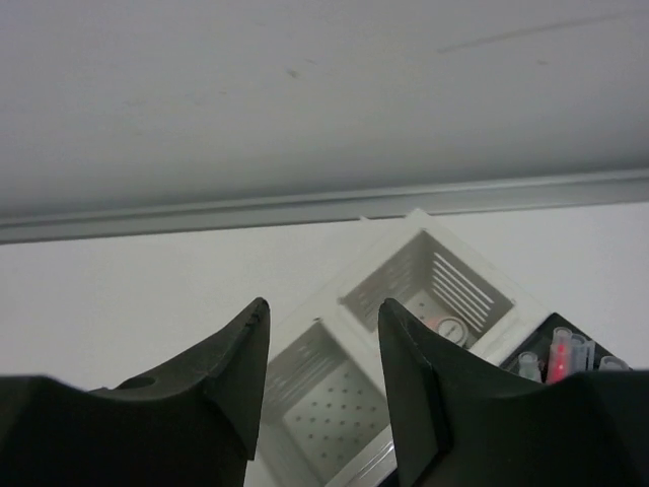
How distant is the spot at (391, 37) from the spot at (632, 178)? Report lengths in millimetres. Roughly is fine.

About 301 mm apart.

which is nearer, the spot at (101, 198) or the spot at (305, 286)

Should be the spot at (305, 286).

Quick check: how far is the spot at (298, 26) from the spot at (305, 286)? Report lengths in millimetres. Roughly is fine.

Best guess: 238 mm.

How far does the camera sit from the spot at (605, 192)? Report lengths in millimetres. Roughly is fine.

Maybe 414 mm.

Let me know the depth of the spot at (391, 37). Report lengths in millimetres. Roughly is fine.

332 mm, roughly.

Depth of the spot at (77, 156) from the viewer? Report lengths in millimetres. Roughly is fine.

Roughly 485 mm from the viewpoint.

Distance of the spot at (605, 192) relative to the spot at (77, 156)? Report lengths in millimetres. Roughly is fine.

Looks like 606 mm.

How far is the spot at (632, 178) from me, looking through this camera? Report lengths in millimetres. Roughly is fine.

Somewhere near 419 mm.

